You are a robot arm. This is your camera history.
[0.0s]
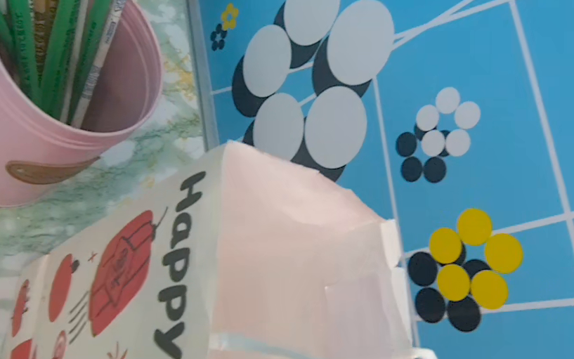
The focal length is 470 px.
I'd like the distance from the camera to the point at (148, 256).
about 19.2 centimetres
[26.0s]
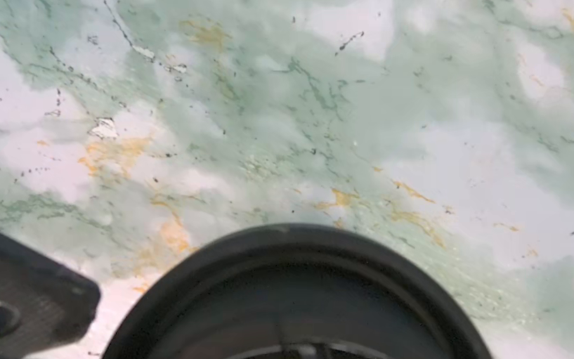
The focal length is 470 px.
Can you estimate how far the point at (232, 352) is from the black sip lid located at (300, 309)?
about 1.3 centimetres
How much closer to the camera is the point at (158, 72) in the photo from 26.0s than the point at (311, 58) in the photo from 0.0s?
29.7 centimetres
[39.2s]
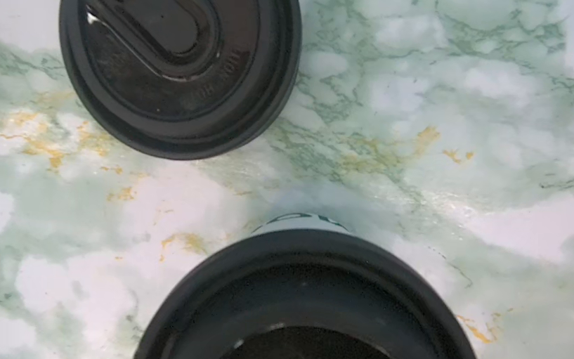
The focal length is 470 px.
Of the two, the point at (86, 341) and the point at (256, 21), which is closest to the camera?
the point at (256, 21)
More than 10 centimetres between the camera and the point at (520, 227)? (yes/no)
yes
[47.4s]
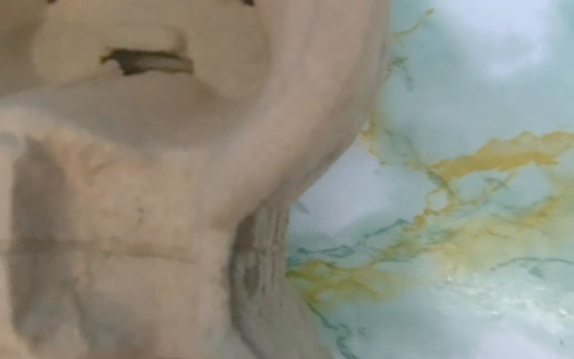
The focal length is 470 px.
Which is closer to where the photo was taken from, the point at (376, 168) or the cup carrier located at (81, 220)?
the cup carrier located at (81, 220)
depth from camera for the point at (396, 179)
about 13.3 centimetres
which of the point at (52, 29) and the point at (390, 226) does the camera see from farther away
the point at (390, 226)
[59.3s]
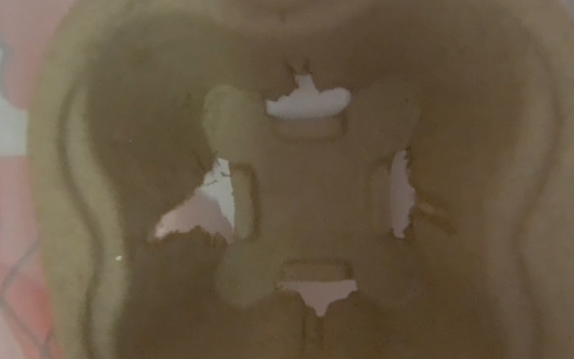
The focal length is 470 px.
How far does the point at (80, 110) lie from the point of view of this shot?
about 8.6 centimetres
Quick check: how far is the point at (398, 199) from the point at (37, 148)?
about 8.7 centimetres
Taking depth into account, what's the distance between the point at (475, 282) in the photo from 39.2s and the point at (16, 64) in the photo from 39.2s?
about 23.2 centimetres
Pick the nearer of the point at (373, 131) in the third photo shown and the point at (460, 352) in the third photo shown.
the point at (460, 352) in the third photo shown
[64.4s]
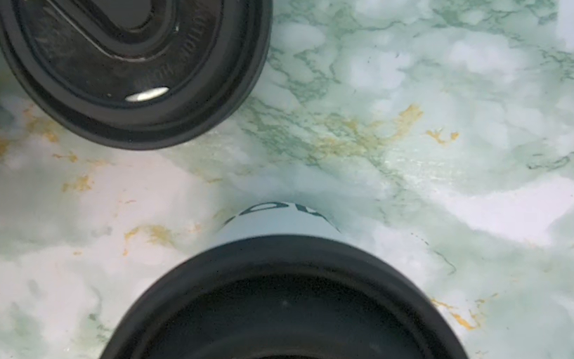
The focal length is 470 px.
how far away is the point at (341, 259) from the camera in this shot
about 9.2 centimetres
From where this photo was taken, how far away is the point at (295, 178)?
about 20.2 centimetres
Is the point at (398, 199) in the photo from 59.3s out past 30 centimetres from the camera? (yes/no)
no
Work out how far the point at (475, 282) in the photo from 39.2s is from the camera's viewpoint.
about 22.0 centimetres
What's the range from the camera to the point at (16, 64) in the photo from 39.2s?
about 21.6 centimetres
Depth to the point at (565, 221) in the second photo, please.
about 19.6 centimetres
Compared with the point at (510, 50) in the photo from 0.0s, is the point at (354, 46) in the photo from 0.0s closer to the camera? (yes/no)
no
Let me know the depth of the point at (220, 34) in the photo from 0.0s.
about 60.3 centimetres
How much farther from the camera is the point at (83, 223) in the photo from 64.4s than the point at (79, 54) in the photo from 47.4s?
10.0 centimetres
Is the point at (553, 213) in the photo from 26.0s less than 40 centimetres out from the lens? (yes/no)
yes
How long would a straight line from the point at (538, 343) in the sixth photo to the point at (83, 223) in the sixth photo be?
about 21.2 centimetres
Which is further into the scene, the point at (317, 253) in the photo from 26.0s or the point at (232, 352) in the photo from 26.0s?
the point at (317, 253) in the photo from 26.0s
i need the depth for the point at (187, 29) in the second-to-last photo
about 8.5 centimetres
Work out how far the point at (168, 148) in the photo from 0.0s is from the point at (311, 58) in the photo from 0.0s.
about 17.4 centimetres
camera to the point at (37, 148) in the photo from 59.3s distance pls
about 8.6 centimetres
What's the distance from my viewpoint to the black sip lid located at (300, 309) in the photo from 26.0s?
about 8.0 centimetres
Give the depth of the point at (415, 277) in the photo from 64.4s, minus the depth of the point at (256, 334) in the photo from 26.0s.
13.6 centimetres
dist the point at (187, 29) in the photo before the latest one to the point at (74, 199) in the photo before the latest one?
about 3.7 centimetres
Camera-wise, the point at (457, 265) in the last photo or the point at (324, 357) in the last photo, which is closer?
the point at (324, 357) in the last photo
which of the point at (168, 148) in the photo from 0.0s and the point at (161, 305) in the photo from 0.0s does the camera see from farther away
the point at (168, 148) in the photo from 0.0s
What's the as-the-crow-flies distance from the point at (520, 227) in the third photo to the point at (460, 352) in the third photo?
about 12.9 centimetres
